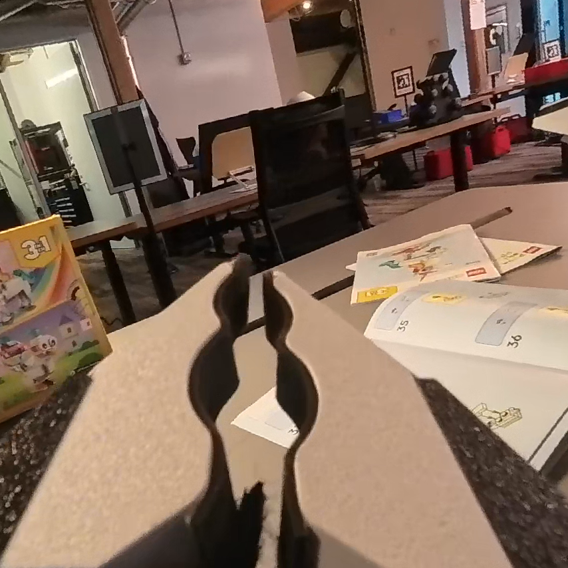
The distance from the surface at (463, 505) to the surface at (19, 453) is 6.4 centimetres.
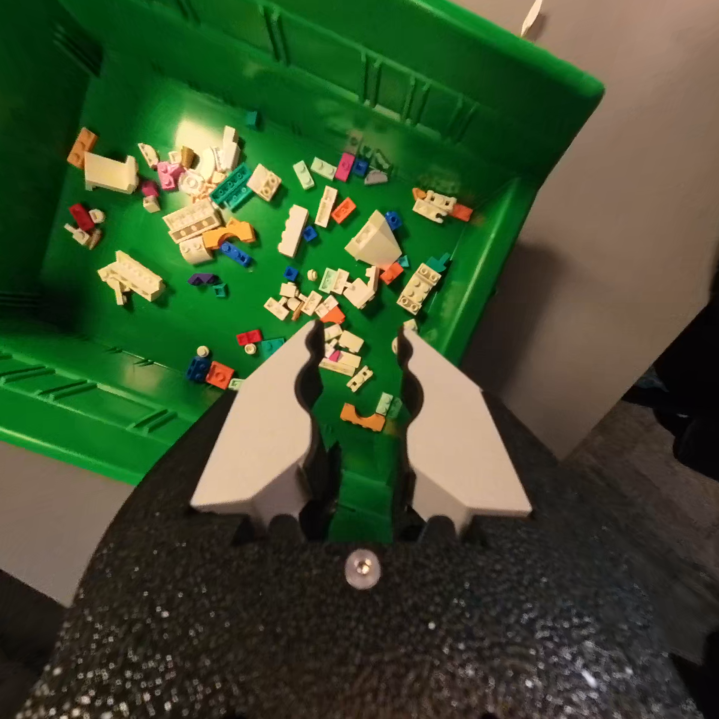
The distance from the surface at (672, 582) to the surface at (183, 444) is 180.3 centimetres.
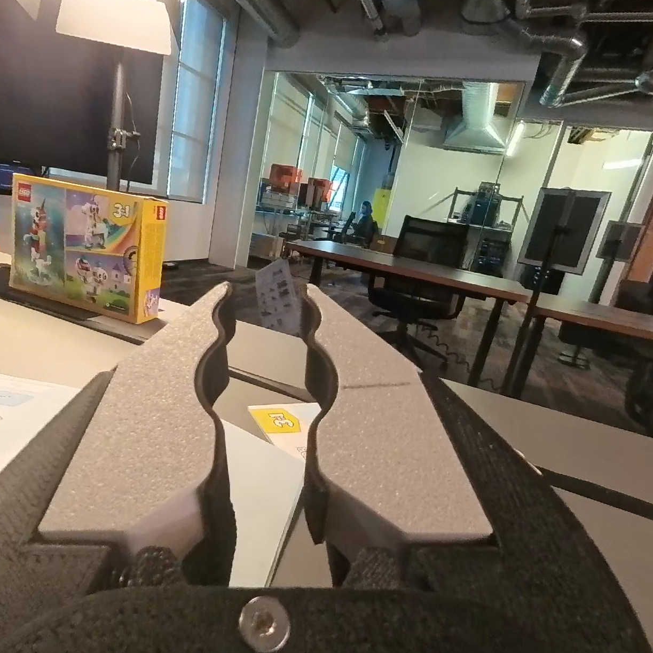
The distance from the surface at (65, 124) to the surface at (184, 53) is 346.5 centimetres.
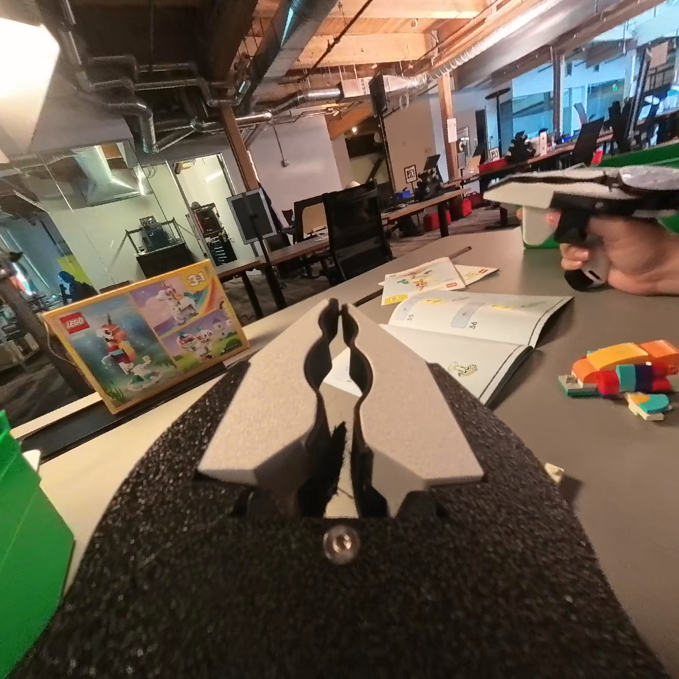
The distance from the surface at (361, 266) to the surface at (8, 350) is 509.9 centimetres.
